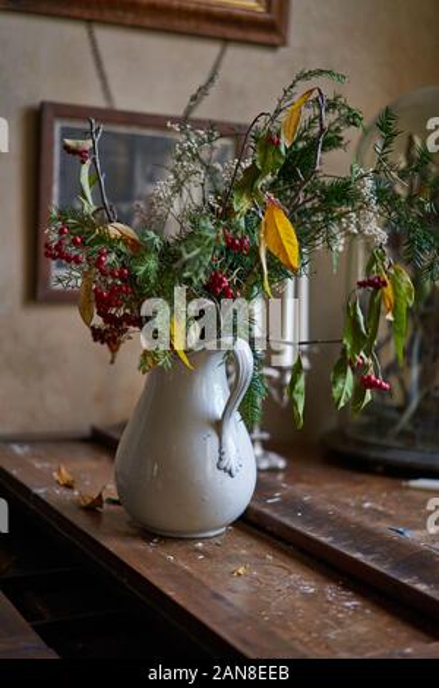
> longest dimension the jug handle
17 cm
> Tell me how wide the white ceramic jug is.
17 cm
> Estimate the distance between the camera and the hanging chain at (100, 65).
262 cm
